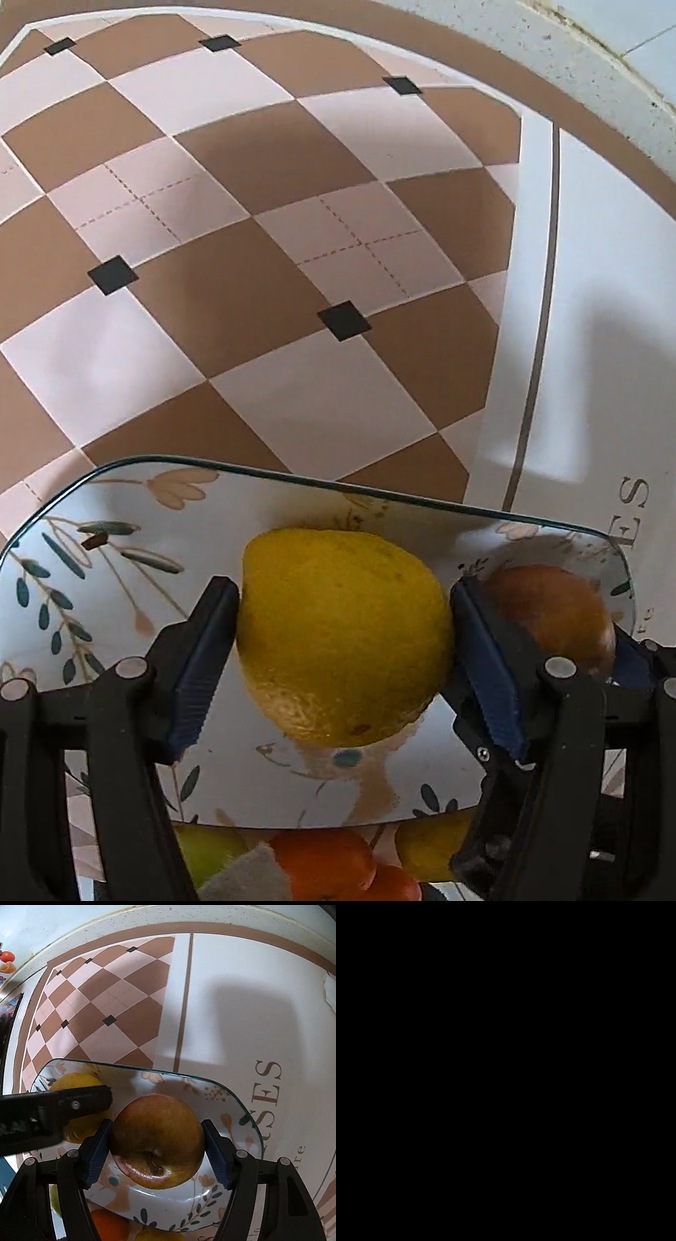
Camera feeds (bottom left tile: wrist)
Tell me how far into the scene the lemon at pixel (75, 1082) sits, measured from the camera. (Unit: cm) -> 12.1
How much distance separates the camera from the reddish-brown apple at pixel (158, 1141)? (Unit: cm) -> 7.8
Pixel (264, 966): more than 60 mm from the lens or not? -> yes
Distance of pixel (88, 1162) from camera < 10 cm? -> yes
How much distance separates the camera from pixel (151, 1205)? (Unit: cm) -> 12.3
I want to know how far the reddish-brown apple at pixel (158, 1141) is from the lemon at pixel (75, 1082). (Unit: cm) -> 9.1
